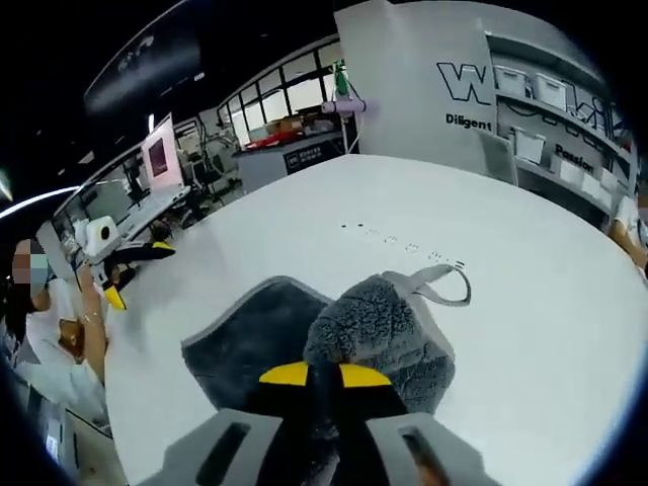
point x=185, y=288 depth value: 26.0 centimeters.
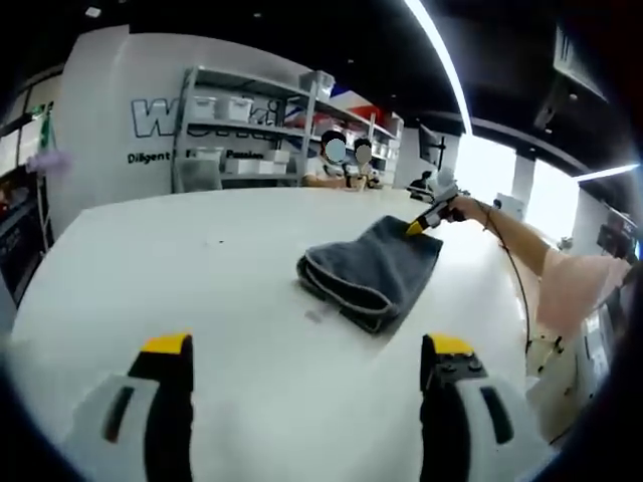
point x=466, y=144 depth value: 406.0 centimeters.
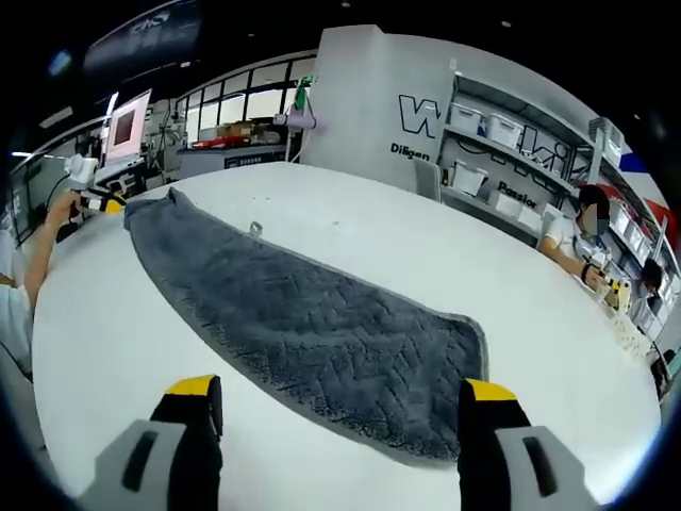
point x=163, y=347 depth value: 15.5 centimeters.
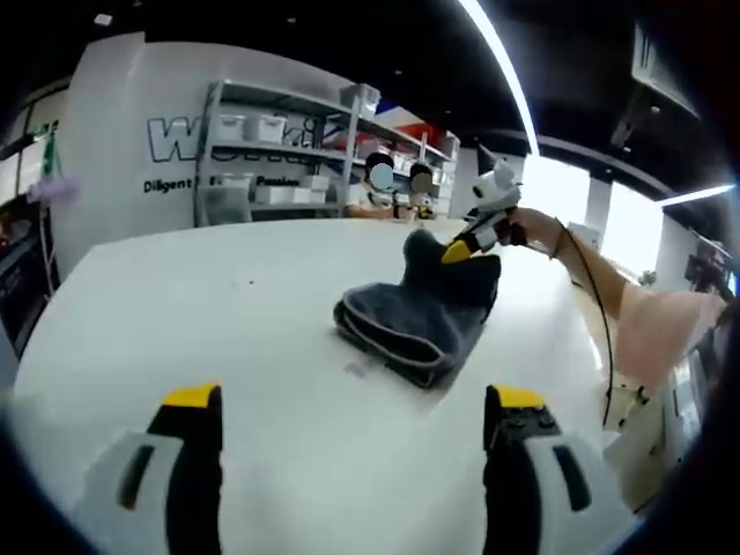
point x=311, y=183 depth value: 236.6 centimeters.
